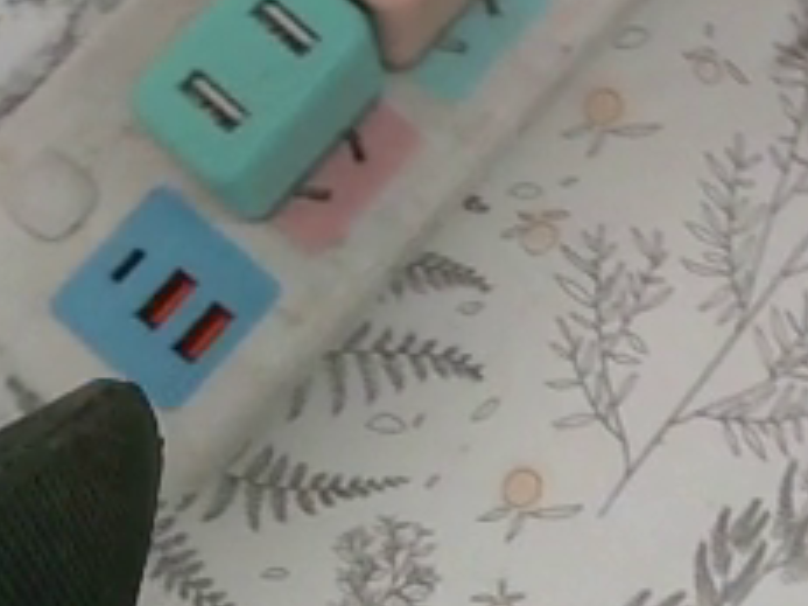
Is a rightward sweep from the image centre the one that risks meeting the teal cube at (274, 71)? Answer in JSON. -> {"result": "no"}
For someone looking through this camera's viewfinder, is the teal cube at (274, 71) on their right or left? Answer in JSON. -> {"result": "left"}
